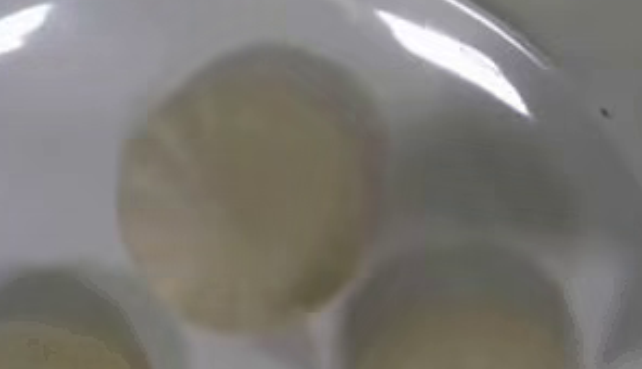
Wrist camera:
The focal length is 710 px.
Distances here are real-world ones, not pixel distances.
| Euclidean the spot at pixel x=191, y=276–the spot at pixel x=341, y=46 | 0.091 m |
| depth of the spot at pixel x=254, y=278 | 0.240 m |
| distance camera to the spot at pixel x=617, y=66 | 0.251 m |
